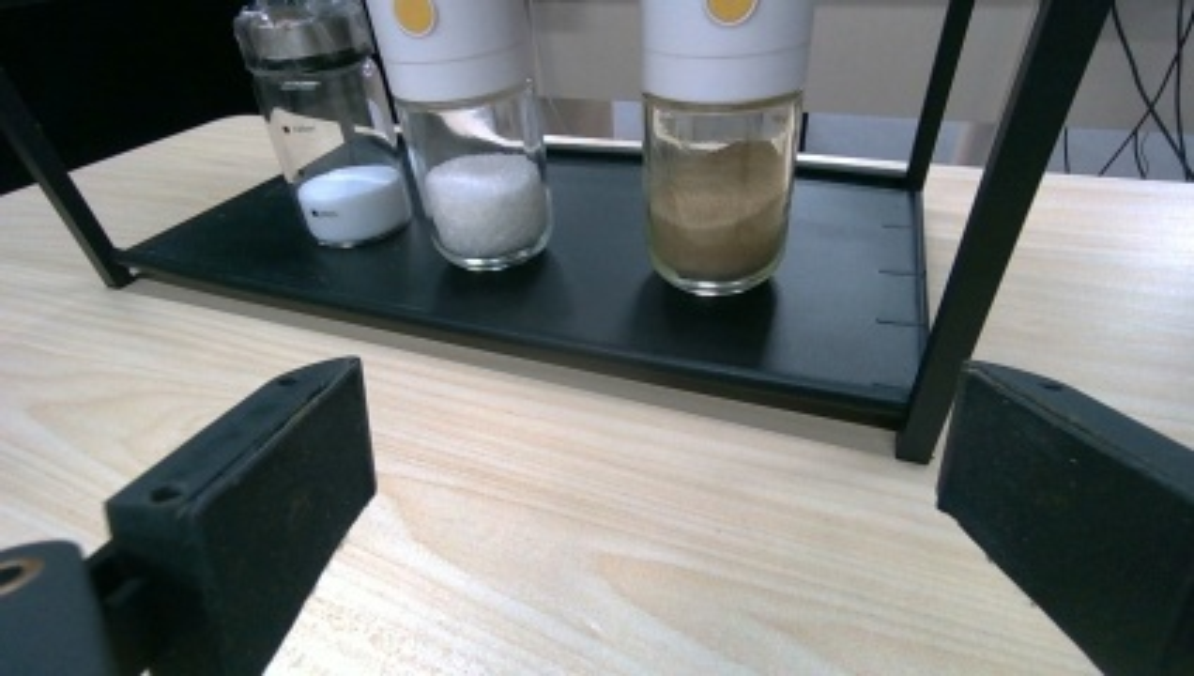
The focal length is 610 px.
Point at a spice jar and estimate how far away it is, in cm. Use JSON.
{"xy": [722, 46], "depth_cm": 19.5}
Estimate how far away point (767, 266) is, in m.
0.250
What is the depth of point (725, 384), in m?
0.215
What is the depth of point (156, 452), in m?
0.220
